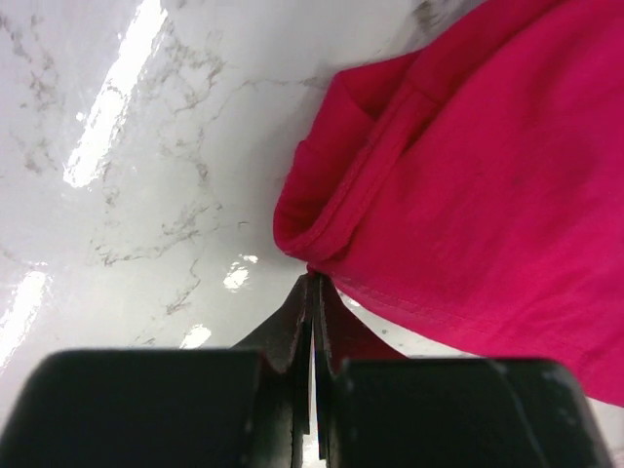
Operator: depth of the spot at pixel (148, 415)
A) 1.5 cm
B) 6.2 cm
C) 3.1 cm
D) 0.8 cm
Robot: C)
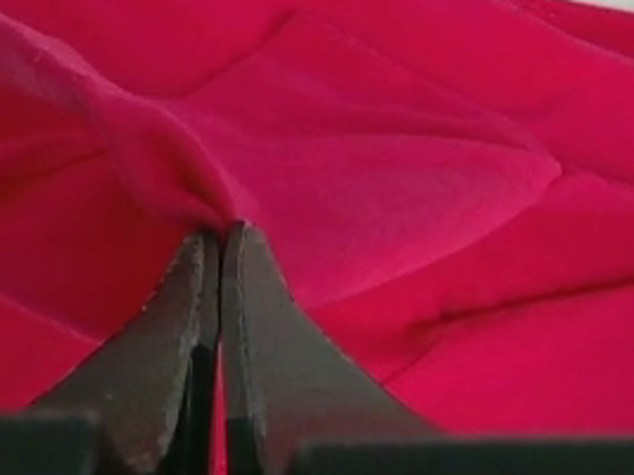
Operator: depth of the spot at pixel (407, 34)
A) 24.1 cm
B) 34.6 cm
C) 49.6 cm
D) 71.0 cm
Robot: B)
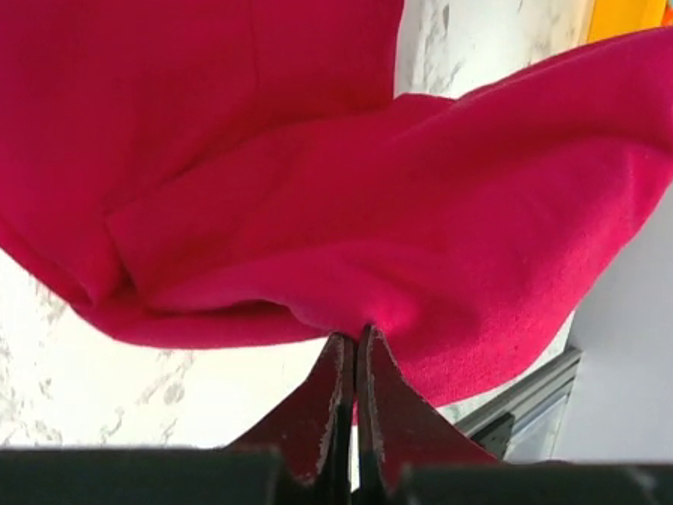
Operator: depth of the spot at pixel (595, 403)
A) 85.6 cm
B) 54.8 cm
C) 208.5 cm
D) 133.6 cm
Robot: A)
